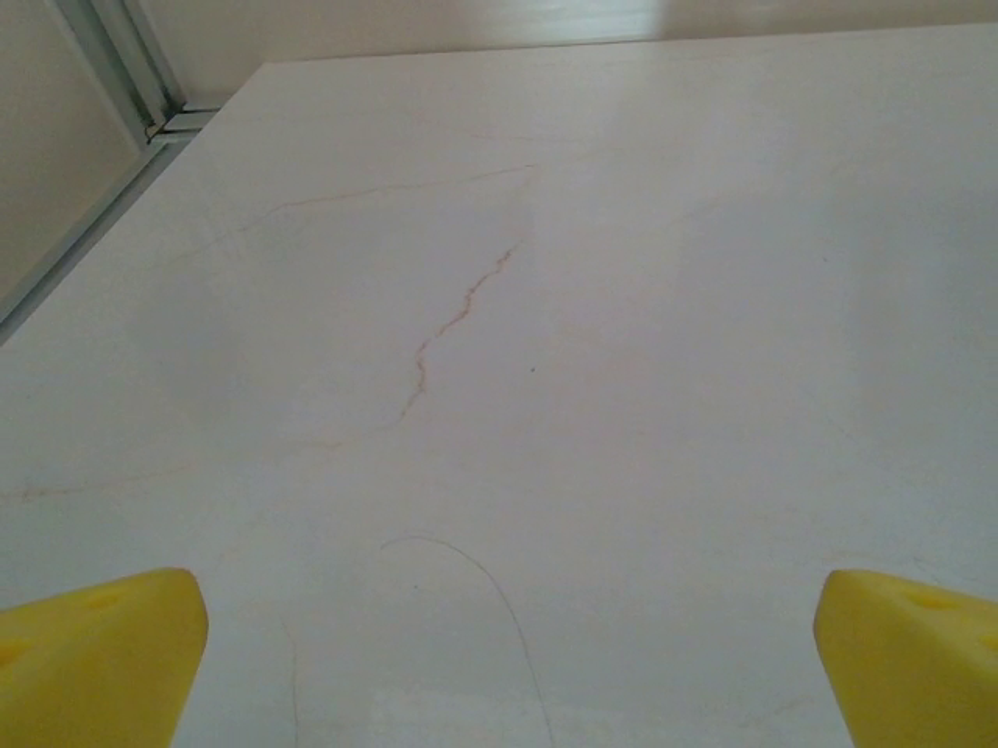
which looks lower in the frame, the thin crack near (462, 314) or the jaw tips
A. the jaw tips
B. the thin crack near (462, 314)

A.

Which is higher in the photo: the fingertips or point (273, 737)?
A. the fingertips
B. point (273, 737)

A.

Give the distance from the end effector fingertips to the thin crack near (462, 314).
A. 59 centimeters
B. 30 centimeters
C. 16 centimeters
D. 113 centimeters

C.

